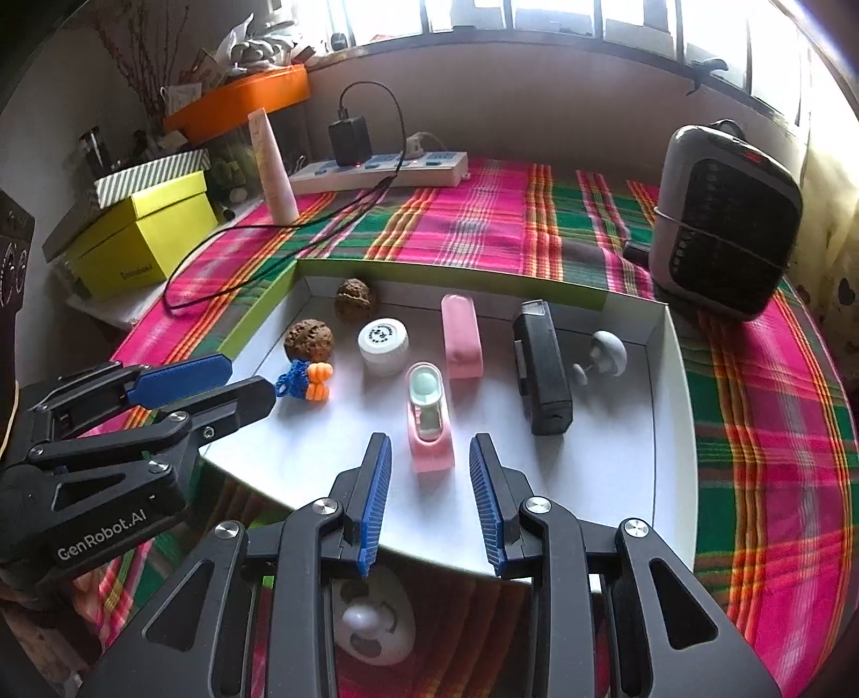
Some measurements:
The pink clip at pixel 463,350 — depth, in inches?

6.3 inches, roughly.

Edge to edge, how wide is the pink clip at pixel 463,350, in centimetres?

1.8 centimetres or so.

